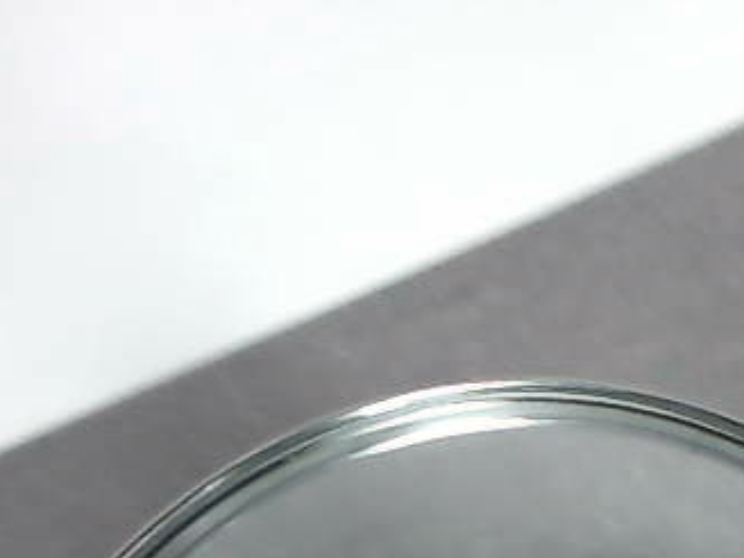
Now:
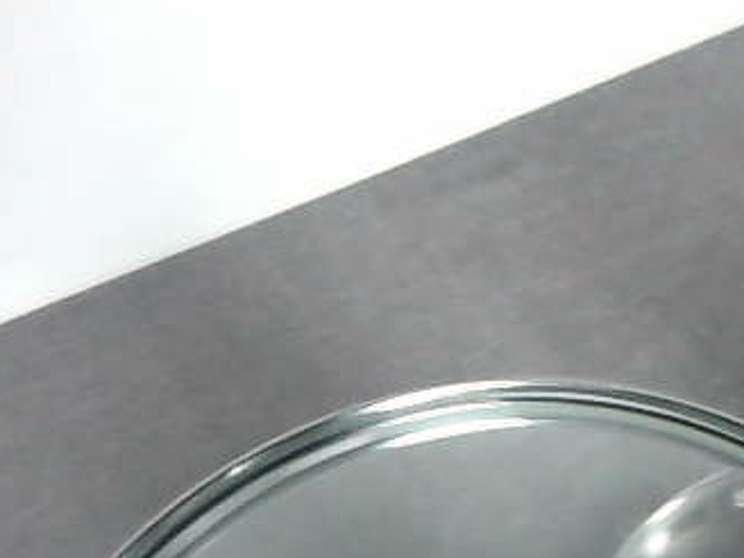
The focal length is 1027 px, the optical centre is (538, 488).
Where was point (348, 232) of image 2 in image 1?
[311, 363]
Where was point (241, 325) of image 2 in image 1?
[204, 461]
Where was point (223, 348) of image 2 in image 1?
[185, 485]
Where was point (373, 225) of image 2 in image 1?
[335, 355]
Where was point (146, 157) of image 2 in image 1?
[105, 301]
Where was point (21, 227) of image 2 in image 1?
out of view
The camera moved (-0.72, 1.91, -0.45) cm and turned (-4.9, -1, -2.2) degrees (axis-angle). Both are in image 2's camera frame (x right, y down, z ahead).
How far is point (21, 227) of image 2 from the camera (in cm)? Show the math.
Match in image 1: out of view, so can't triangulate
Depth: about 51.4 cm
